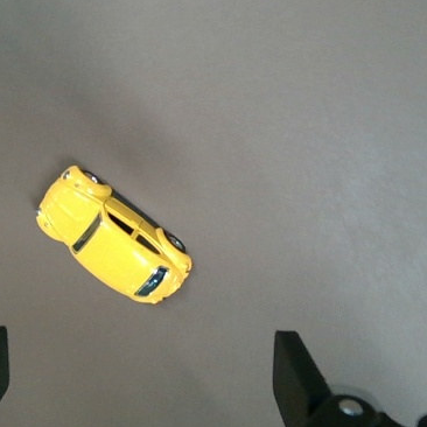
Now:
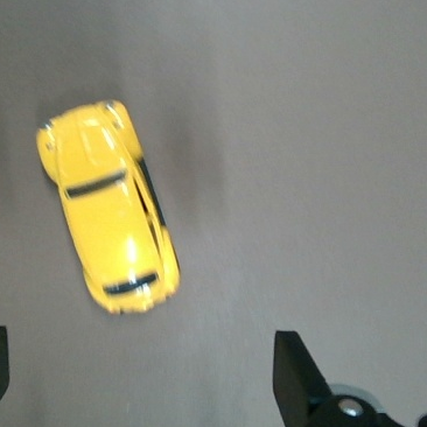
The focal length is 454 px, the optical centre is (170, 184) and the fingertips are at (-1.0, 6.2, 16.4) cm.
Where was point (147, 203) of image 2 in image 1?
[129, 223]
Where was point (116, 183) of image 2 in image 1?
[99, 225]
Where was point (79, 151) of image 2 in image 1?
[65, 217]
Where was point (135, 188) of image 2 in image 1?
[113, 220]
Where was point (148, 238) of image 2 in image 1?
[141, 249]
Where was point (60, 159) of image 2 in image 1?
[57, 228]
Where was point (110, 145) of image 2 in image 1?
[83, 199]
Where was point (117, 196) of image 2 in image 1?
[103, 233]
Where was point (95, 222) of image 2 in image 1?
[98, 257]
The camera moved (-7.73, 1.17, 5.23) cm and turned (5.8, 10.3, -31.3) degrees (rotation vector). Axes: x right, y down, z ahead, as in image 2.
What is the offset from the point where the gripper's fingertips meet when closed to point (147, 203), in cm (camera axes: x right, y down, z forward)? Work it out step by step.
Same point in image 1: (129, 223)
Lens distortion: small
Without the rotation = (129, 223) rotated by (-5.8, -10.3, 31.3) degrees = (20, 219)
Shift in x = 20 − 147 = -127 px
Pixels from centre = 20 − 170 = -150 px
Depth = (focal length × move right − pixels from centre × move ahead) / shift = (454 × (-7.73) − (-150) × 5.23) / (-127) = (-3509.42 − (-784.5)) / (-127) = -2724.92 / (-127) = 21.5 cm
Right of the camera = (x − centre x) × depth / focal length = (147 − 170) × 21.5 / 454 = -1.1 cm
Down from the camera = (y − centre y) × depth / focal length = (203 − 184) × 21.5 / 454 = 0.9 cm
Offset = (right, down, depth) − fingertips = (-1.1, 0.9, 21.5) − (-1.0, 6.2, 16.4) = (-0.1, -5.3, 5.1) cm
Between the fingers? no
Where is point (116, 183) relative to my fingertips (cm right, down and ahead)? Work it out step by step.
Same point in image 1: (99, 225)
Lens distortion: small
Without the rotation = (99, 225) rotated by (-5.8, -10.3, 31.3) degrees = (-10, 204)
Shift in x = -10 − 116 = -126 px
Pixels from centre = -10 − 170 = -180 px
Depth = (focal length × move right − pixels from centre × move ahead) / shift = (454 × (-7.73) − (-180) × 5.23) / (-126) = (-3509.42 − (-941.4)) / (-126) = -2568.02 / (-126) = 20.4 cm
Right of the camera = (x − centre x) × depth / focal length = (116 − 170) × 20.4 / 454 = -2.4 cm
Down from the camera = (y − centre y) × depth / focal length = (183 − 184) × 20.4 / 454 = 0.0 cm
Offset = (right, down, depth) − fingertips = (-2.4, 0.0, 20.4) − (-1.0, 6.2, 16.4) = (-1.4, -6.2, 4.0) cm
Between the fingers? no
